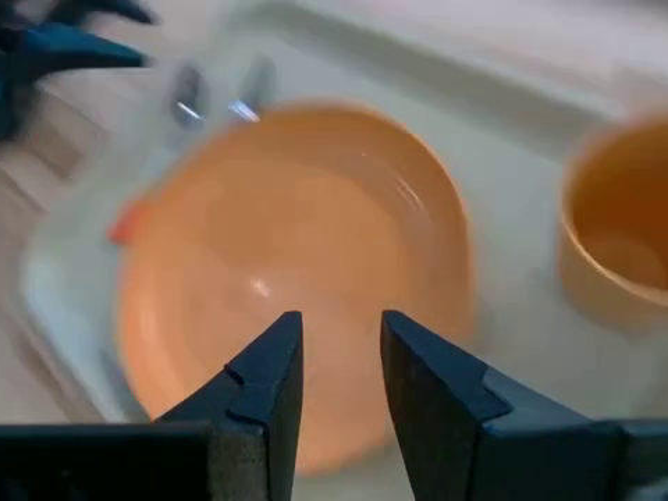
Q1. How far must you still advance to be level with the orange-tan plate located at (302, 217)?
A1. 22.4 cm

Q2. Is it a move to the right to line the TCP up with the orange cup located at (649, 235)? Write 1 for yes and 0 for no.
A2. 1

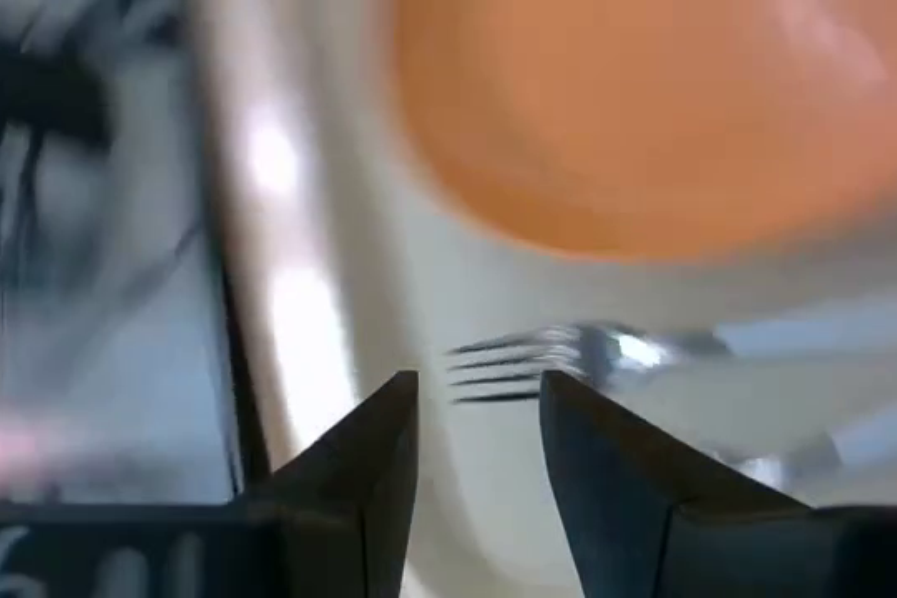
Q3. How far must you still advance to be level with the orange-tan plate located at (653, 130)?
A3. 8.4 cm

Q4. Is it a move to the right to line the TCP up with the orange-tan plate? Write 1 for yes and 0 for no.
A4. 1

